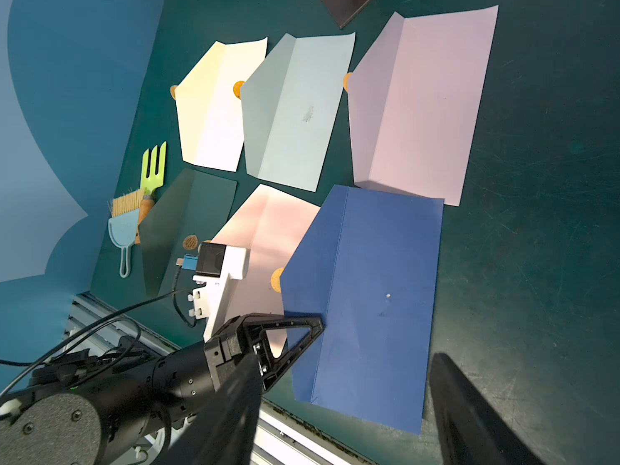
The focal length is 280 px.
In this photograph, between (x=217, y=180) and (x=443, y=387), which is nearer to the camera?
(x=443, y=387)

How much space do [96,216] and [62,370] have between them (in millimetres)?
573

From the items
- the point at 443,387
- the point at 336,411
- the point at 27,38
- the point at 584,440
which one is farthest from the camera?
the point at 27,38

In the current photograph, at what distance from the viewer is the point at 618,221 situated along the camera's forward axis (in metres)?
0.217

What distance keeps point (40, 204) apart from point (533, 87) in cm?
85.1

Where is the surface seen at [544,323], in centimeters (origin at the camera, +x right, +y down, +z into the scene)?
(21.6, 7.8, 24.0)

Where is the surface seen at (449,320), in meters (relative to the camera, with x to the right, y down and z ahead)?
(0.146, 0.085, 0.282)

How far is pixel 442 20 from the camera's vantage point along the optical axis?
319 mm

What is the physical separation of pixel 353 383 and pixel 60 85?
0.746 metres

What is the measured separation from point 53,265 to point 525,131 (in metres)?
0.867

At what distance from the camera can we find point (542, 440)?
23.4 cm

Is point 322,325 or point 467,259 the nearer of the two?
point 467,259

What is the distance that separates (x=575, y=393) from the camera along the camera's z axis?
0.225 m

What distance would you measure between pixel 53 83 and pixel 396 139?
26.74 inches

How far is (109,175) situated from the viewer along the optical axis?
2.255 ft

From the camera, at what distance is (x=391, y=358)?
1.004 ft

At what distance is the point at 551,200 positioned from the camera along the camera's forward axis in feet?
0.802

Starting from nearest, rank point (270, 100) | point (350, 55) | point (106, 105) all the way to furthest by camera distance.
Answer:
point (350, 55)
point (270, 100)
point (106, 105)

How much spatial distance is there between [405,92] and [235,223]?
1.009ft

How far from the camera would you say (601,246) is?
0.223 m

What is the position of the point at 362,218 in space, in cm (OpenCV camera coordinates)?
(6.5, -1.7, 32.8)

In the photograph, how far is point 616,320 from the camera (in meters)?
0.214
